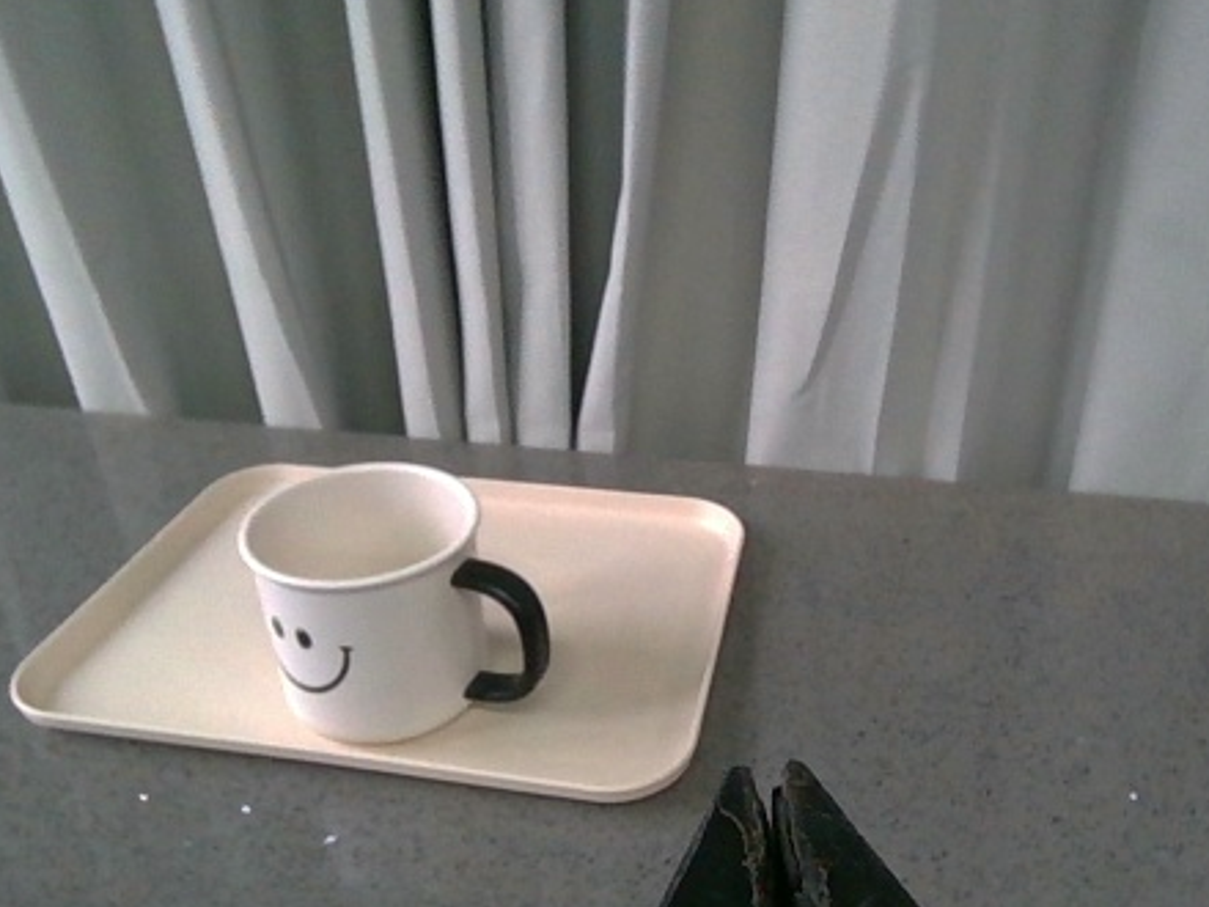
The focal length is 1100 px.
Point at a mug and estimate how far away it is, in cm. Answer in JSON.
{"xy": [358, 551], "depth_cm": 49.1}
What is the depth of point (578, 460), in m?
0.67
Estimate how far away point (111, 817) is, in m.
0.42
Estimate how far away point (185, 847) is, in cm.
40.7
